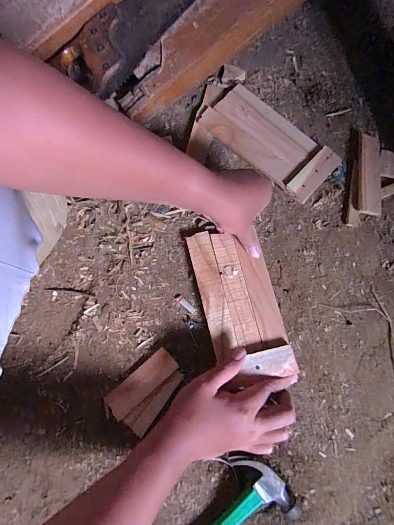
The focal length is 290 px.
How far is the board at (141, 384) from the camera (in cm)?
38.4
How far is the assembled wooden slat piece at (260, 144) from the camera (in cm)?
47.4
